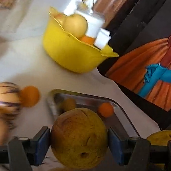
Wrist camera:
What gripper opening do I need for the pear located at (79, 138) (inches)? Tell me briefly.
About 1.9 inches, judging by the image.
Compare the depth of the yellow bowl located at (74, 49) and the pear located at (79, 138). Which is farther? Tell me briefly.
The farther one is the yellow bowl.
